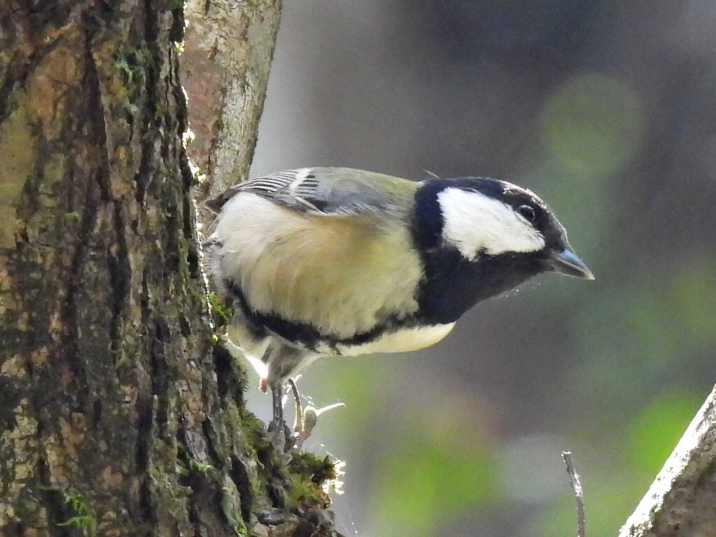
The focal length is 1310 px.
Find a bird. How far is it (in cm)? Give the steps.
Location: (370, 262)
Endpoints: (215, 285), (565, 230)
Span in the image = √((565 − 215)² + (285 − 230)²) = 354 px
True span ≈ 9.0 cm
Distance = focal length × true span / span in the image = 1310 × 9.0 / 354 = 33.3 cm
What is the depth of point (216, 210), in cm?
35.7
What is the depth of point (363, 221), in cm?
32.9
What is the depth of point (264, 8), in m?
0.364
